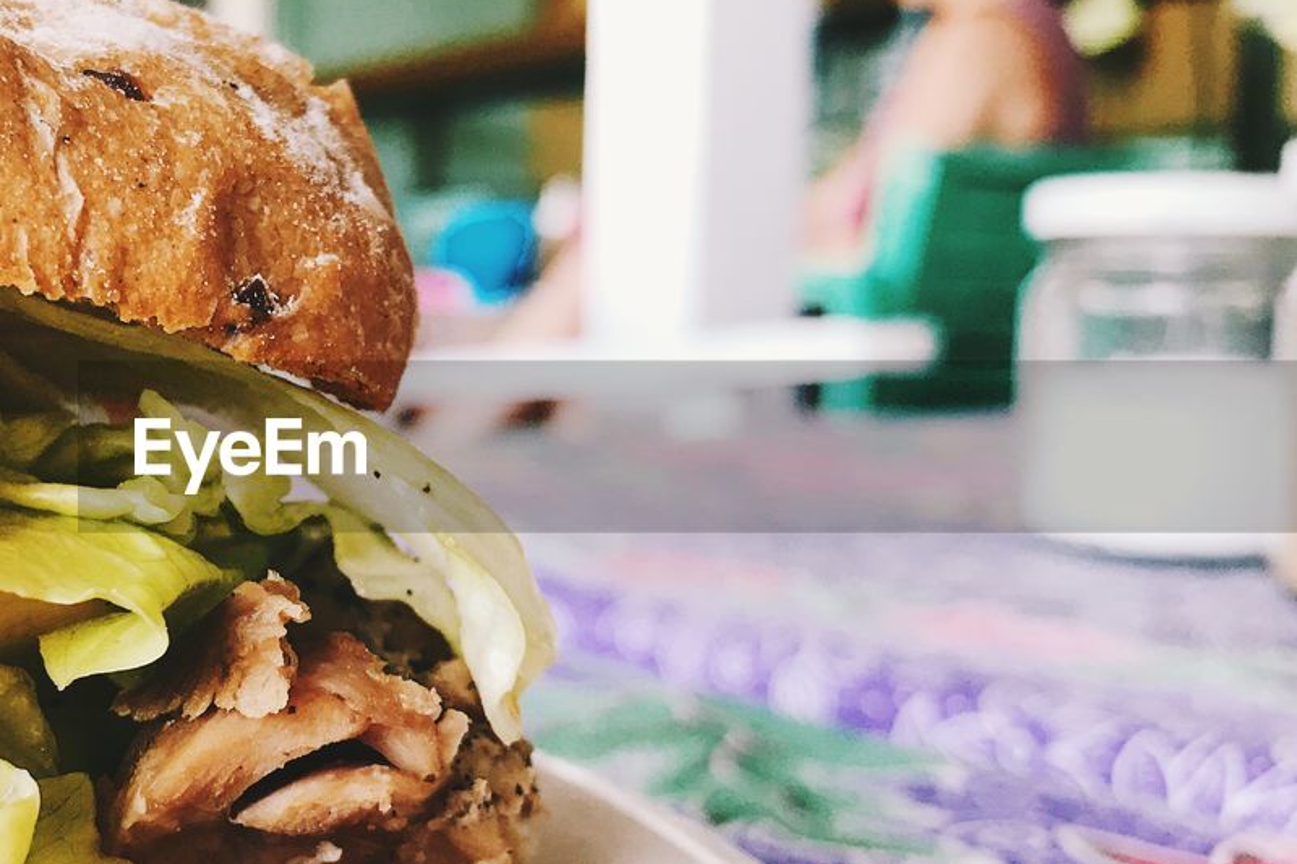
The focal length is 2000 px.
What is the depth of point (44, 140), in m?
0.28
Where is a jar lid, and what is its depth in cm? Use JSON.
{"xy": [1161, 206], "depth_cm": 53.2}
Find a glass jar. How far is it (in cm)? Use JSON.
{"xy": [1153, 410], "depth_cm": 53.1}
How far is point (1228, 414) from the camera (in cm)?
51.8
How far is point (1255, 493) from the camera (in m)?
0.52
